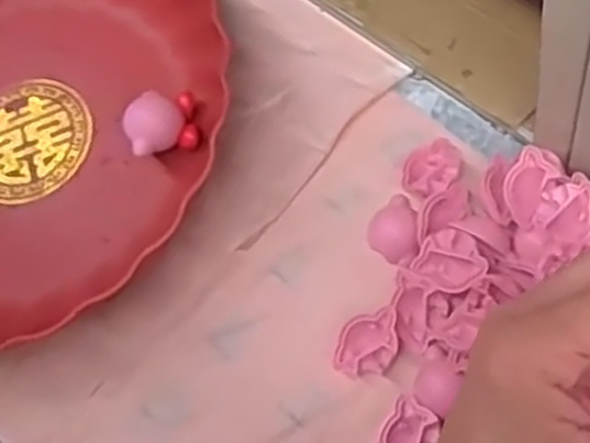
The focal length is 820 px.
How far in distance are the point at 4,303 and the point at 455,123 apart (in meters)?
0.245

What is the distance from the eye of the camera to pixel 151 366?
1.406 feet

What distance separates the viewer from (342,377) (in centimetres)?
39.7

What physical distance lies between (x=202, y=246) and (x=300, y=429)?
106 mm

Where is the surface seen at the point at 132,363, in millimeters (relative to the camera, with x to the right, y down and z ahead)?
(-74, 67, 433)

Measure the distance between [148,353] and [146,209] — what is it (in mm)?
75

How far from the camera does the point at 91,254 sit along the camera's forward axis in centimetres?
45.6

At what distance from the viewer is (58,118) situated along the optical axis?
1.589ft

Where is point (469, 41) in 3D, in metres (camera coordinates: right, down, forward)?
(0.094, -0.097, 0.421)

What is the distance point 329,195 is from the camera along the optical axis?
0.432m

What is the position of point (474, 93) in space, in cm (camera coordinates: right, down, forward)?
(9.4, -6.6, 41.2)

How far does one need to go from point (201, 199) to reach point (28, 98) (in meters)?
0.121

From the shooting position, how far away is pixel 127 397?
426mm

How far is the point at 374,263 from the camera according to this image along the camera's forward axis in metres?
0.414

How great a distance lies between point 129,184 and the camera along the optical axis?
1.520 feet

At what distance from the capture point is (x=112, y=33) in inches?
19.87

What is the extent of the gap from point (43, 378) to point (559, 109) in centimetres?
28.4
